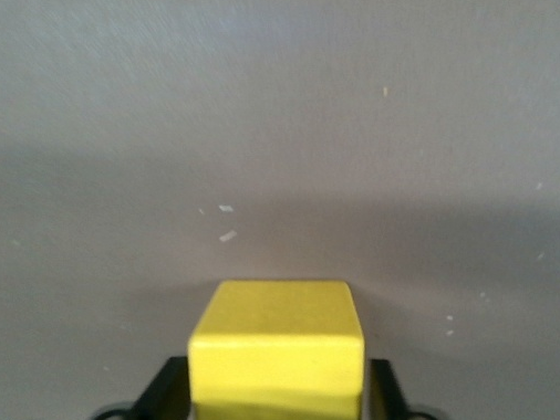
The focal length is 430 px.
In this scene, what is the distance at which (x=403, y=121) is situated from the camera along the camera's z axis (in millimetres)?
153

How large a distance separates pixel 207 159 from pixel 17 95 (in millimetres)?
73

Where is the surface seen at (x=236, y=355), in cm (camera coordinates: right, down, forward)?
(-1.2, 4.1, 11.9)

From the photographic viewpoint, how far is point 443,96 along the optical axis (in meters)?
0.15

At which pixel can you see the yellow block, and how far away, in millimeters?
[276, 389], 120 millimeters

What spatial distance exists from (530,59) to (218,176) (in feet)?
0.39

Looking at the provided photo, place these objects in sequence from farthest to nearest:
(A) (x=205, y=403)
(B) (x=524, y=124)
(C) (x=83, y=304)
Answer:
(C) (x=83, y=304), (B) (x=524, y=124), (A) (x=205, y=403)

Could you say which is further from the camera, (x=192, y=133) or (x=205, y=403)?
(x=192, y=133)

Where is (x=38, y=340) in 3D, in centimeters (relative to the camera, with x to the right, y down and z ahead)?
(-10.0, 5.5, 18.2)

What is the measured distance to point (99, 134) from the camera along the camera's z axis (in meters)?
0.16

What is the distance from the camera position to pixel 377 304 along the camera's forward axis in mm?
166

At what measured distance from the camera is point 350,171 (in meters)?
0.16

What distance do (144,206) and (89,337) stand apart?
62 mm

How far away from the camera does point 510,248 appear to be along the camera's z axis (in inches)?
6.18

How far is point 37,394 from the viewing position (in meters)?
0.19

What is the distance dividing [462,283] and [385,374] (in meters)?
0.05

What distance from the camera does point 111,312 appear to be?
17.7cm
